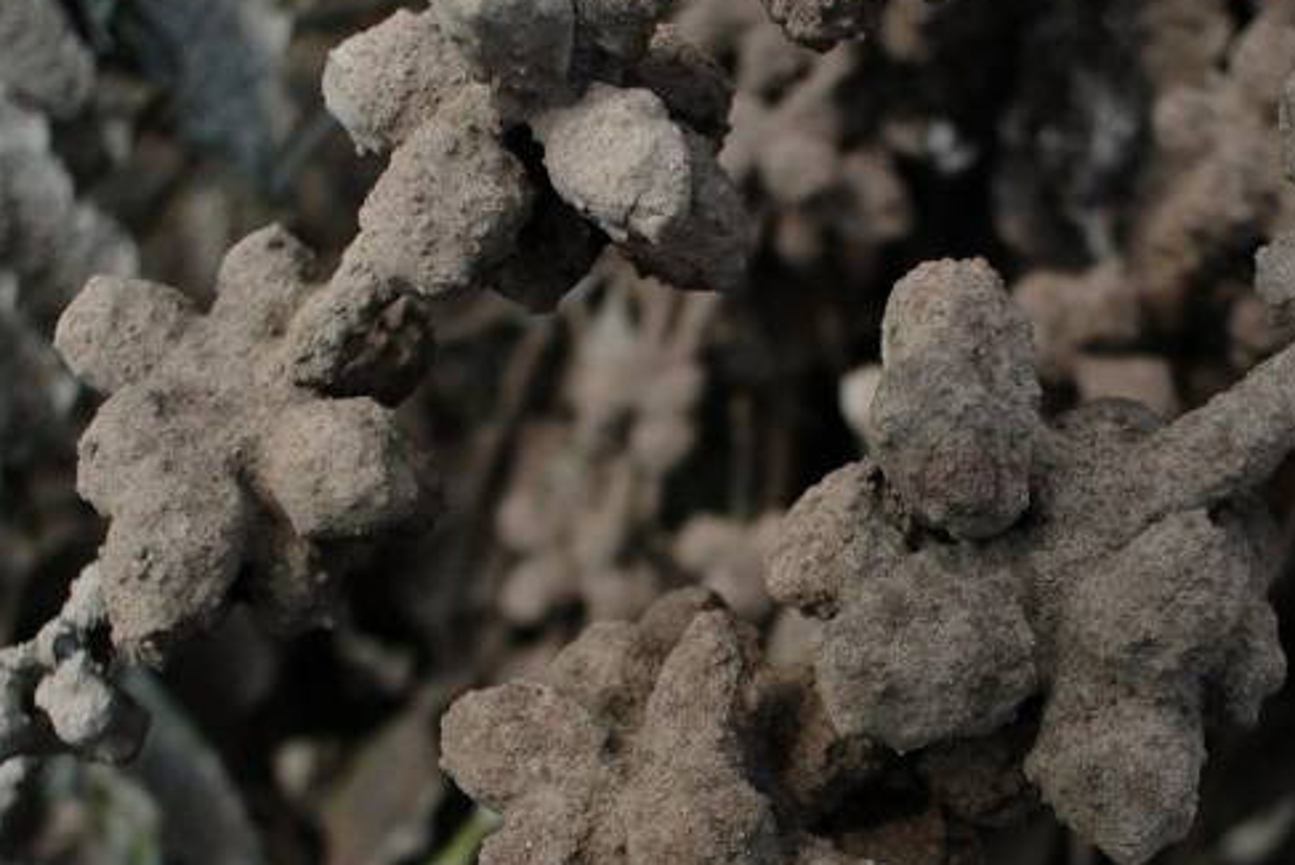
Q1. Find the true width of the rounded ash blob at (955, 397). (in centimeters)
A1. Maybe 1.0cm.

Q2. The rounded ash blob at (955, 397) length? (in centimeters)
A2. I make the rounded ash blob at (955, 397) about 1.7cm.

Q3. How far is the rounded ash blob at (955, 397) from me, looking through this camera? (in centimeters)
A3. 20.8cm from the camera.

